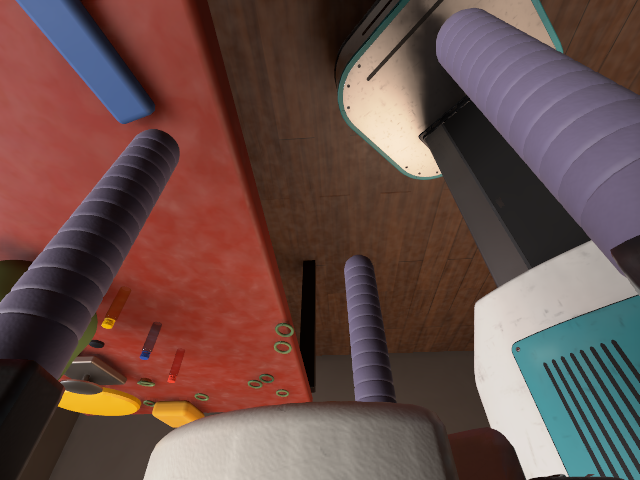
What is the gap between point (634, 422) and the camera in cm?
22.9

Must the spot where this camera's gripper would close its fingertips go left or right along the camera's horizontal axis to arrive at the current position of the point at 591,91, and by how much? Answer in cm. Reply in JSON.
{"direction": "right", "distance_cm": 4.2}

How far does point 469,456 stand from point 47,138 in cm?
55.0

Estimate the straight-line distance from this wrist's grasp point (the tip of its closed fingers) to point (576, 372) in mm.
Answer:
296

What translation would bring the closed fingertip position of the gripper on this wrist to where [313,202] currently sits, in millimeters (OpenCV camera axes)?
(-31, -144, 1315)

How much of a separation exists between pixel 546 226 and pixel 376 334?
0.540 meters

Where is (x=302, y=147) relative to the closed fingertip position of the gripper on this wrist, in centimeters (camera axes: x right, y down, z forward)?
(-7.1, -34.1, 110.8)

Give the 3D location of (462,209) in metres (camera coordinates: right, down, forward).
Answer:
(0.318, -0.068, 0.689)

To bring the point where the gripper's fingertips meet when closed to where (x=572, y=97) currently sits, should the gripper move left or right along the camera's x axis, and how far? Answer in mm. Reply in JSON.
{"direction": "right", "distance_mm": 40}

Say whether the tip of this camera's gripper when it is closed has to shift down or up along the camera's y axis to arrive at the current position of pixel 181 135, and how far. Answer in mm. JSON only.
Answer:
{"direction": "up", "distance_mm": 104}

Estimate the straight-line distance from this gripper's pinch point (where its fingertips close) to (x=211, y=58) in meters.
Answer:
0.298

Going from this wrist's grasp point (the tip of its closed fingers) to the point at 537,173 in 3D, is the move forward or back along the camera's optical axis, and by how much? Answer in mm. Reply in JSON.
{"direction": "back", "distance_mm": 82}

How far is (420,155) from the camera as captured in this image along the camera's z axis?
0.980 metres

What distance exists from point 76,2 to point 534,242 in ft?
2.264

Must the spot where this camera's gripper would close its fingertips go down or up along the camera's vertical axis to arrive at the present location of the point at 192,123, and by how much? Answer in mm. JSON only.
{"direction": "up", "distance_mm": 116}

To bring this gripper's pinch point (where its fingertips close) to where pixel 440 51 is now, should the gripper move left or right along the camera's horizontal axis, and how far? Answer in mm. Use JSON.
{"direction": "right", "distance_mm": 36}

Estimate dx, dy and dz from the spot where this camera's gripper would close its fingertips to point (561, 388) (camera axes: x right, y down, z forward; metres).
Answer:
(0.212, 0.164, 0.135)

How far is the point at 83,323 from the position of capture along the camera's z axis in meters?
0.072

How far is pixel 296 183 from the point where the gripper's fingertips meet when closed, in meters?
1.259

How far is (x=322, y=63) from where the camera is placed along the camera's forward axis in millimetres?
1023
